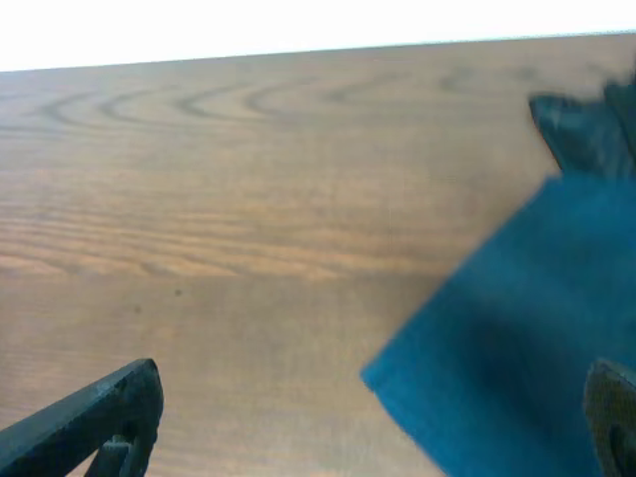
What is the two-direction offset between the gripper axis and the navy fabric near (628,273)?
You'd move 7.7 in right and 3.5 in down.
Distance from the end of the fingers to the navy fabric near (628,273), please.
It's 11.9 in.
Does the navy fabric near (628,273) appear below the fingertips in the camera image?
No.
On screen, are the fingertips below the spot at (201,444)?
No.
